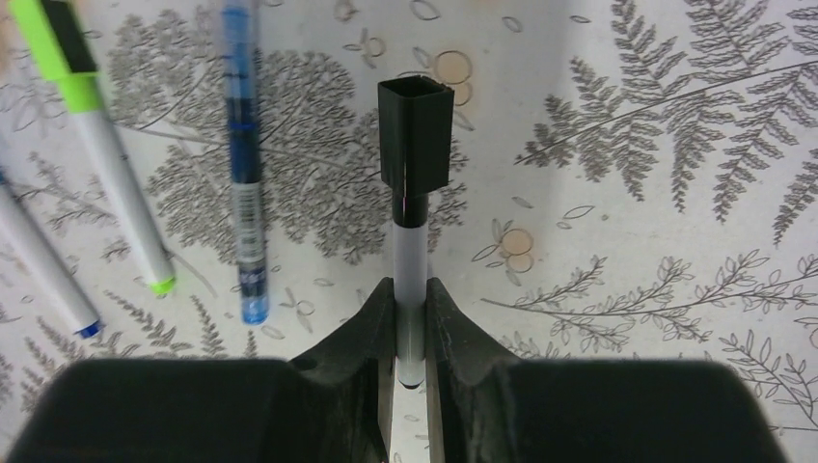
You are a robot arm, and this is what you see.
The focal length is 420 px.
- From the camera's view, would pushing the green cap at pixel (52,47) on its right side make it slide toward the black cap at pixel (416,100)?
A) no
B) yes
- A
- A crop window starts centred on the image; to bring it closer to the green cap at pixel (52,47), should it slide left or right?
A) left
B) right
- A
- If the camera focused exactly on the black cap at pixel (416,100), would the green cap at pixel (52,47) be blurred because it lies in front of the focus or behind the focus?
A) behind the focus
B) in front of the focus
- A
